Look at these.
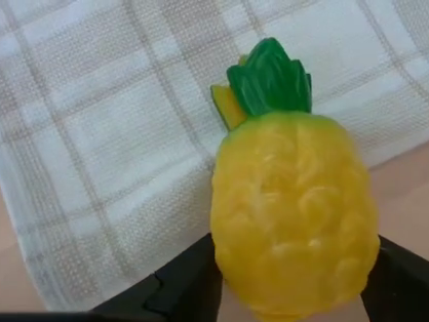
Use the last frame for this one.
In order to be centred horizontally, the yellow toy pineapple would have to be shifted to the left.
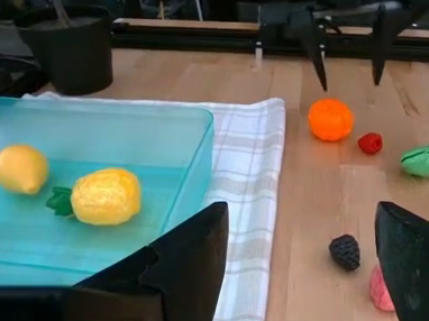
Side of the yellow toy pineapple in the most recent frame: left.
